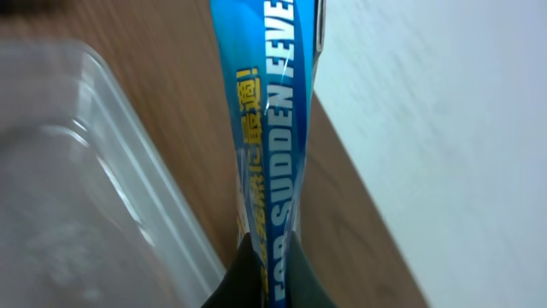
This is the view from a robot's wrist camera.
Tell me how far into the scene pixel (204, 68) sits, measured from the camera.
Approx. 360 millimeters.

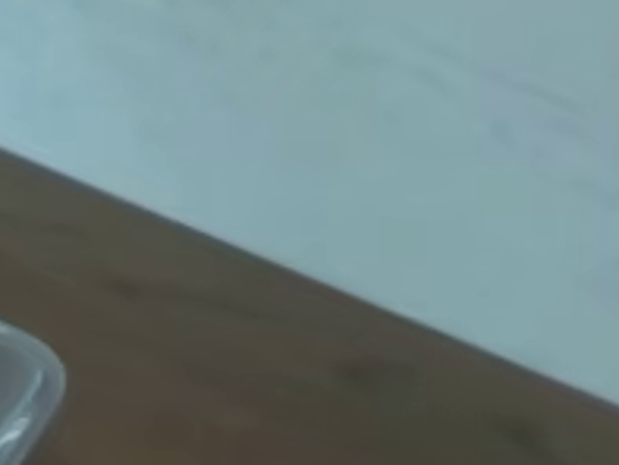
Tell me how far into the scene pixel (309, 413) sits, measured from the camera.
Approx. 494 millimeters.

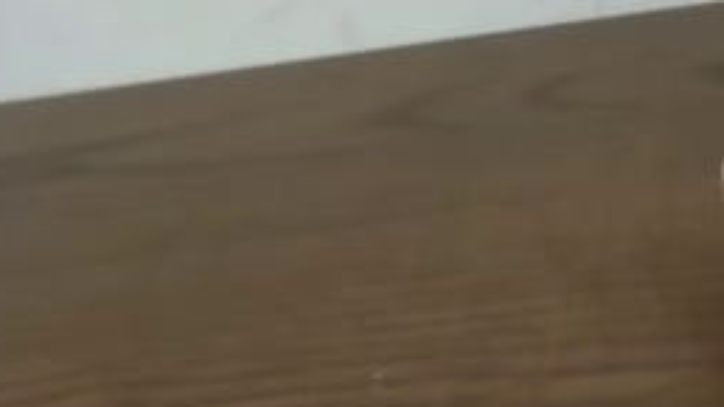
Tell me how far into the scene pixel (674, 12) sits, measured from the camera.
Approx. 586 millimeters.

